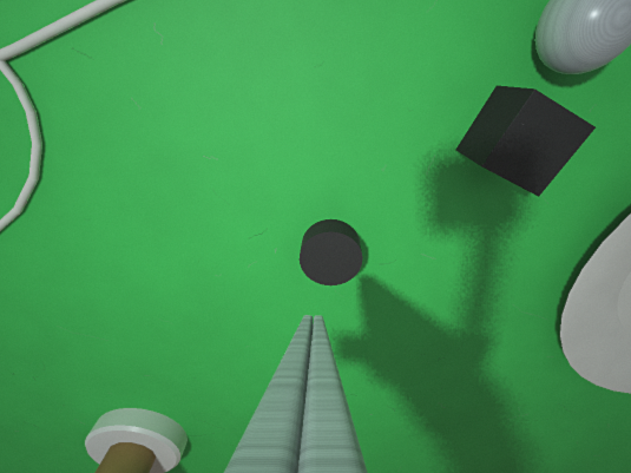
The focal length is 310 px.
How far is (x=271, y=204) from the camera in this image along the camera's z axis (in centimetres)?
20.4

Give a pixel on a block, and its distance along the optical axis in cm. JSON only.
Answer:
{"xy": [524, 137], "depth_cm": 14.1}

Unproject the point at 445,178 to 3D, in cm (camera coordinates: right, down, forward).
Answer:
(8.2, -3.6, 19.0)

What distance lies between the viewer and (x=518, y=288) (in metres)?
0.226

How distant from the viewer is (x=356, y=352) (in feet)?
0.865

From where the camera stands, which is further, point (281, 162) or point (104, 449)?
point (104, 449)

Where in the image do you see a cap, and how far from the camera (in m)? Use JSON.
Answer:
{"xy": [330, 253], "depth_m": 0.197}

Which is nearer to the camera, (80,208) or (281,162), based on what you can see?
(281,162)

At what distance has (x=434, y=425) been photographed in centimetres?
31.0

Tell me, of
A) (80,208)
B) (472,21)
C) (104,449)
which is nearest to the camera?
(472,21)

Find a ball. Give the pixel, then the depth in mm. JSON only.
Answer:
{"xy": [592, 19], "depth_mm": 120}

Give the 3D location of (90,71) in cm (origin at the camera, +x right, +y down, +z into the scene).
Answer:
(-11.6, -8.5, 17.5)

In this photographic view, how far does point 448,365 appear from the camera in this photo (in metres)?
0.267

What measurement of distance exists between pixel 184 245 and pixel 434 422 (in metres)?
0.298

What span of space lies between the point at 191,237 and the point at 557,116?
218 mm

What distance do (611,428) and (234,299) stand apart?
41.9cm

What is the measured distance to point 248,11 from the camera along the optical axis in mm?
159

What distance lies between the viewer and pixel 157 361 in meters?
0.278

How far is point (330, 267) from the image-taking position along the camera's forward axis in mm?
202

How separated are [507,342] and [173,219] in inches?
11.04
